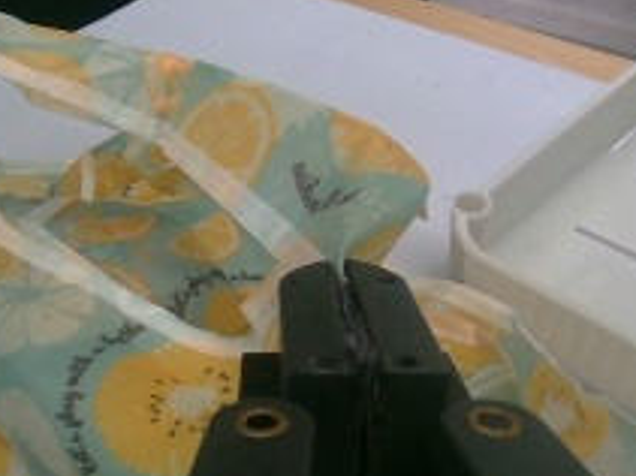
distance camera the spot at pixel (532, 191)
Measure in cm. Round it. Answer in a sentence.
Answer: Relative to the camera, the spot at pixel (532, 191) sits at a depth of 30cm.
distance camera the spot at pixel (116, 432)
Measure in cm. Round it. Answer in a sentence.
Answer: Relative to the camera, the spot at pixel (116, 432) sits at a depth of 17cm.
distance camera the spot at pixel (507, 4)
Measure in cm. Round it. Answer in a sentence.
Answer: Relative to the camera, the spot at pixel (507, 4) sits at a depth of 184cm.
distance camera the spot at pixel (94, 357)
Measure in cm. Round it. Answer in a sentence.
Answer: Relative to the camera, the spot at pixel (94, 357) sits at a depth of 19cm.
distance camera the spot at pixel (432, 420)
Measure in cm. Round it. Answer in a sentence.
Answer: Relative to the camera, the spot at pixel (432, 420) sits at a depth of 8cm.
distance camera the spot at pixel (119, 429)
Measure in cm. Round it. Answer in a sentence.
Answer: Relative to the camera, the spot at pixel (119, 429) sits at a depth of 17cm.
